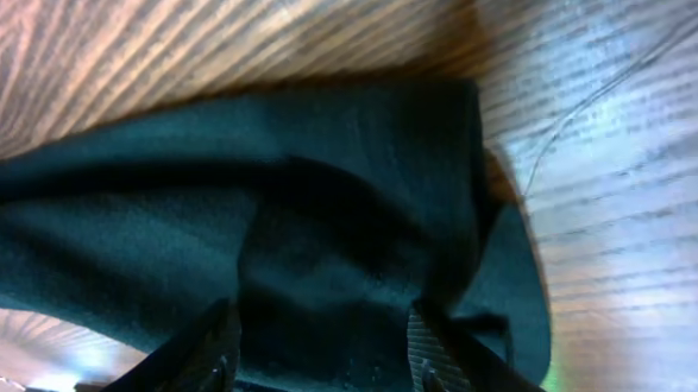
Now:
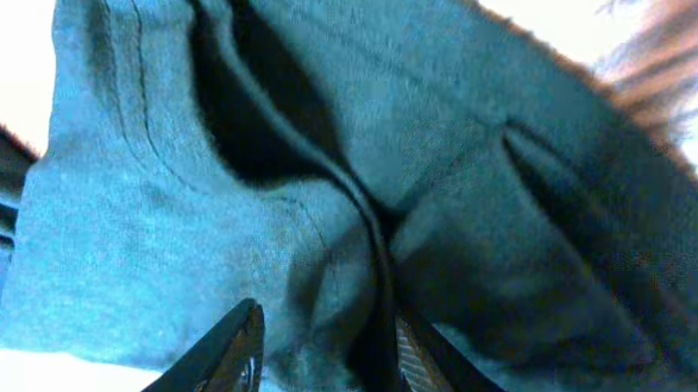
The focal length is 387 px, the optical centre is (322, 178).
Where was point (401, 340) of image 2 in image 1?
on the gripper
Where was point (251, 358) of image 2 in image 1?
on the gripper
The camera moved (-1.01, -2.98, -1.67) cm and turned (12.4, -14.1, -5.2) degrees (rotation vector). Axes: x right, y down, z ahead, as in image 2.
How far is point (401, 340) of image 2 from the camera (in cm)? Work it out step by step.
Same point in image 1: it moves with the camera, so can't triangulate
Estimated depth ≈ 7.9 cm
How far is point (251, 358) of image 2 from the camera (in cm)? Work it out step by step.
Same point in image 1: it moves with the camera, so can't triangulate
Estimated depth ≈ 8.5 cm
